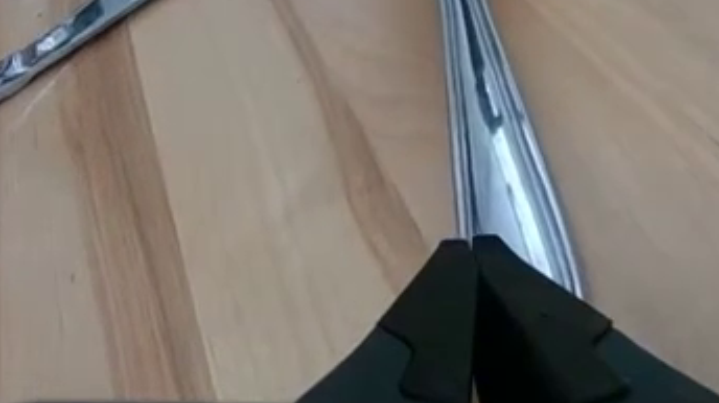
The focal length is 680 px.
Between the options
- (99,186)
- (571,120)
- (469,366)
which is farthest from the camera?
(99,186)

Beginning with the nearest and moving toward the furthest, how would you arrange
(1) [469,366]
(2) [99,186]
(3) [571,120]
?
(1) [469,366]
(3) [571,120]
(2) [99,186]

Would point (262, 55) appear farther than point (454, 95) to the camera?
Yes

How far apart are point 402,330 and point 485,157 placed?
6.1cm

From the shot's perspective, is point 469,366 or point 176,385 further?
point 176,385

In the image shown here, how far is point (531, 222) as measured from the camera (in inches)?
4.62

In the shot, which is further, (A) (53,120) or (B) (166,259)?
(A) (53,120)

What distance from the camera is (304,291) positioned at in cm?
12.9

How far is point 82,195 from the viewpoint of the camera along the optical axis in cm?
16.8

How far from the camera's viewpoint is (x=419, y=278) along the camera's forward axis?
0.290 feet

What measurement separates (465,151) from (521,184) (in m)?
0.014

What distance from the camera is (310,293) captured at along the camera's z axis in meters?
0.129

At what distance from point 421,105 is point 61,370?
0.091 metres

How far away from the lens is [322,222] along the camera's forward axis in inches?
5.33

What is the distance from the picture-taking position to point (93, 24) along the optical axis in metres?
0.206

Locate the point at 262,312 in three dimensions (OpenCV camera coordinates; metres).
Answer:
(-0.018, 0.021, 0.130)

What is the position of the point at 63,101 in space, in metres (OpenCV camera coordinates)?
(-0.082, -0.028, 0.190)

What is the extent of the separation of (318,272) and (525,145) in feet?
0.152

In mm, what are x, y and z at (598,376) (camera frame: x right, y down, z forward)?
(22, 16, 62)

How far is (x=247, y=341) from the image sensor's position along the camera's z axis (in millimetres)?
128

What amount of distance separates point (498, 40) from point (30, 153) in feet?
0.417

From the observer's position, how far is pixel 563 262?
0.377 ft

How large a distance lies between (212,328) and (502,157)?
0.209ft
